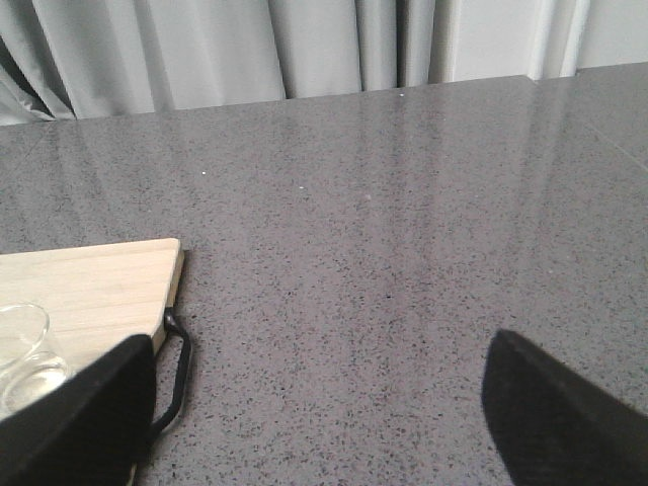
<question>Determine the axial distance between the fingertips and the wooden cutting board at (102, 294).</question>
<answer>0.240 meters</answer>
<question>Measure the sideways offset of the wooden cutting board at (102, 294) from the jaws.</question>
<answer>0.167 meters left</answer>
